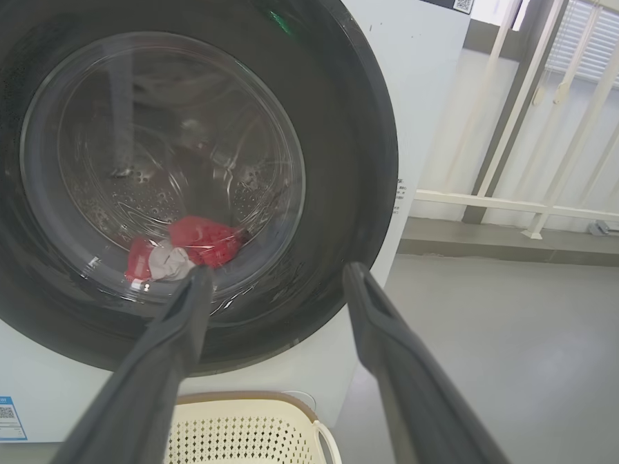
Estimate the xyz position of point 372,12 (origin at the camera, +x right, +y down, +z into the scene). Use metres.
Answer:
(0.062, -0.216, 0.322)

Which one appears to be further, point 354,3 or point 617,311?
point 617,311

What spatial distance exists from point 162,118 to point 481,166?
1368 millimetres

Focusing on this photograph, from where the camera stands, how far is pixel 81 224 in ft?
1.317

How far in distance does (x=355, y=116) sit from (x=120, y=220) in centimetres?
33.8

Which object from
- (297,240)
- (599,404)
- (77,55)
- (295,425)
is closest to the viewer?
(77,55)

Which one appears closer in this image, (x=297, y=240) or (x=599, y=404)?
(x=297, y=240)

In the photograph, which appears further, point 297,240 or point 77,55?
point 297,240

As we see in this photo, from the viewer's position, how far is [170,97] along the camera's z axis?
344mm

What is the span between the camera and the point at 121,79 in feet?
1.047

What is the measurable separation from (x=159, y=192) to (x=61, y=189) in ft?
0.375

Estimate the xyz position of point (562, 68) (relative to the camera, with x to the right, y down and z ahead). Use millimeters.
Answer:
(886, -574, 1198)

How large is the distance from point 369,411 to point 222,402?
33.0 cm

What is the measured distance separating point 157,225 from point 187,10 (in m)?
0.288

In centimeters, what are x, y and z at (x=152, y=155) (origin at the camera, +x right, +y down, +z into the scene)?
(-19.7, -9.6, 40.2)

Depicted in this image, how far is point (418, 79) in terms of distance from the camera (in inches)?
14.32

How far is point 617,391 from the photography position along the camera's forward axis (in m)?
0.851

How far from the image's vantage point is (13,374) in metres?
0.409

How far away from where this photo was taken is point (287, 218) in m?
0.415

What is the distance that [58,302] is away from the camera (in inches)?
13.98

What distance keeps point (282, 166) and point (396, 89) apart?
0.150 m

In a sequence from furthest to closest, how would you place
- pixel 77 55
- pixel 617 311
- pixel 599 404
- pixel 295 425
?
pixel 617 311, pixel 599 404, pixel 295 425, pixel 77 55

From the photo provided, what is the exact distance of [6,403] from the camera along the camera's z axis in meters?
0.430
